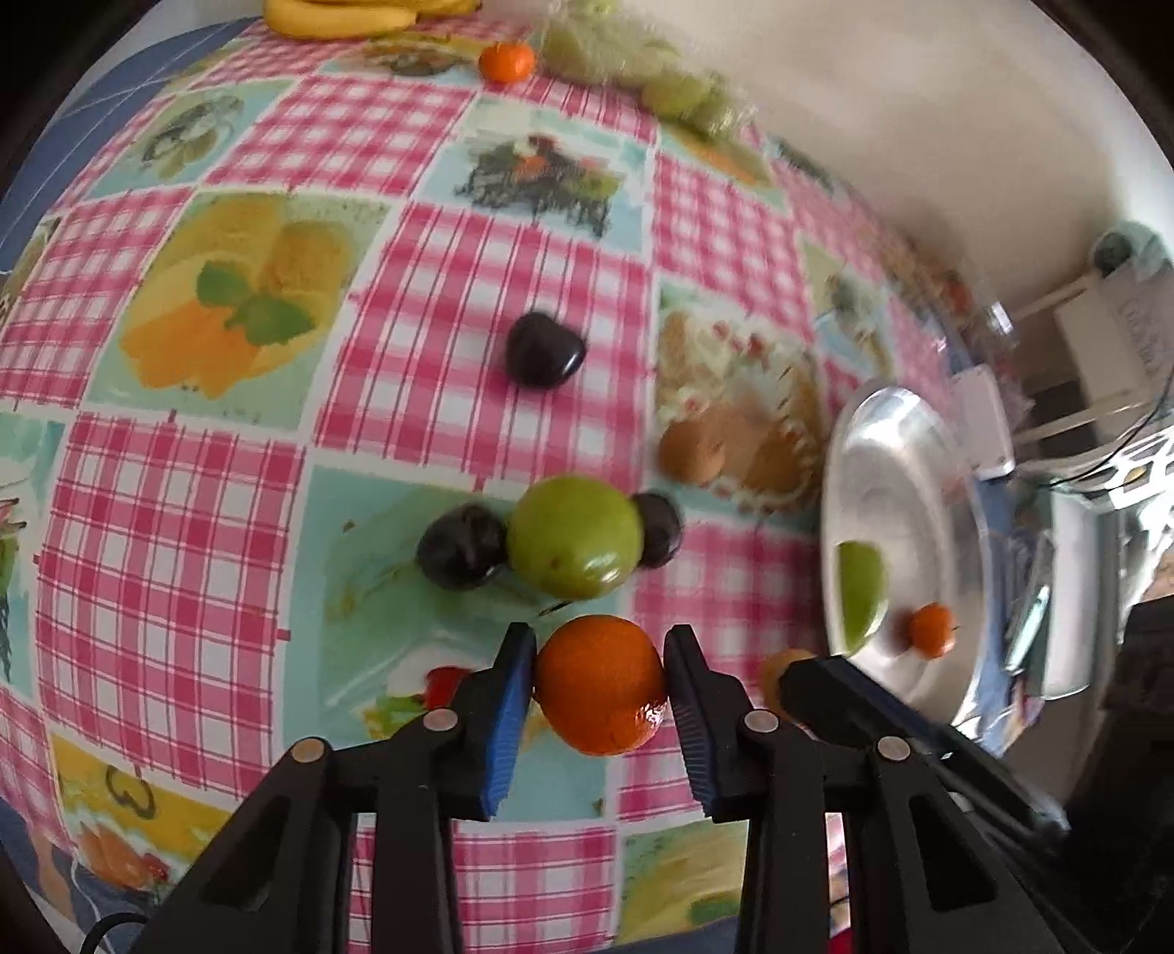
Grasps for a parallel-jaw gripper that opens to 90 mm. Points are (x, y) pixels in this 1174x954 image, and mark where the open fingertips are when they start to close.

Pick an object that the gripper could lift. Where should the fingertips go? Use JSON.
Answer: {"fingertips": [[477, 330], [592, 396]]}

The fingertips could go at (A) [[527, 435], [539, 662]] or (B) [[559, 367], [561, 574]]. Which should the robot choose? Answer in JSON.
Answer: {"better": "A", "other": "finger_hits_object"}

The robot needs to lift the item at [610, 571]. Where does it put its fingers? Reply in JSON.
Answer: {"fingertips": [[525, 459], [583, 630]]}

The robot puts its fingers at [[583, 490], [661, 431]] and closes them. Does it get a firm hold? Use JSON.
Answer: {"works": false, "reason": "finger_hits_object"}

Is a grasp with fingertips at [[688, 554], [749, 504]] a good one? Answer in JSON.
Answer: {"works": false, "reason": "misses"}

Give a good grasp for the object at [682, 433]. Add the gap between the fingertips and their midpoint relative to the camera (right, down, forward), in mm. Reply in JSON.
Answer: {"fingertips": [[630, 508], [718, 422]], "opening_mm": 62, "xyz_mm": [34, -22, 177]}

